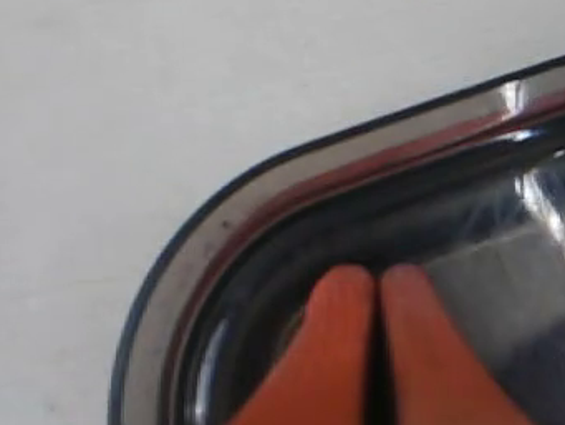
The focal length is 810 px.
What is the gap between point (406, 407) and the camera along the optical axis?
0.276 ft

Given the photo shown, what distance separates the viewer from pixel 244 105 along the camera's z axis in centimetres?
17.8

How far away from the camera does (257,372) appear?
0.158 m

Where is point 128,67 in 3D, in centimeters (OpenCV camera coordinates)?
(-3.3, -3.2, 17.9)

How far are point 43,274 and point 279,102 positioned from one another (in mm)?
60

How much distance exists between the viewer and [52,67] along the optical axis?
17.9cm

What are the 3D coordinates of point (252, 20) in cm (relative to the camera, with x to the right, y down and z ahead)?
(-0.7, -4.2, 18.0)

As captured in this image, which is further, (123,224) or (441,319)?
(123,224)

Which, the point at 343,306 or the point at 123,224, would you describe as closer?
the point at 343,306

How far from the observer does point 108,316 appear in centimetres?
17.6

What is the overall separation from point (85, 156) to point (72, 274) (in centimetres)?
2.4

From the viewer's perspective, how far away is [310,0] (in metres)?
0.180

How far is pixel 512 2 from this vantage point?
17.9cm

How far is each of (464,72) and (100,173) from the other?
82 millimetres

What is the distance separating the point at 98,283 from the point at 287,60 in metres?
0.061

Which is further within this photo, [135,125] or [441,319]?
[135,125]

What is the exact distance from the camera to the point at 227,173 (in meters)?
0.177

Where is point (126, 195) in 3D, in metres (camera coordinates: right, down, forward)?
(-0.033, -0.004, 0.177)

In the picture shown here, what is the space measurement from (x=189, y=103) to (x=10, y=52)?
3.9 cm

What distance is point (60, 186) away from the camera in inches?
6.99
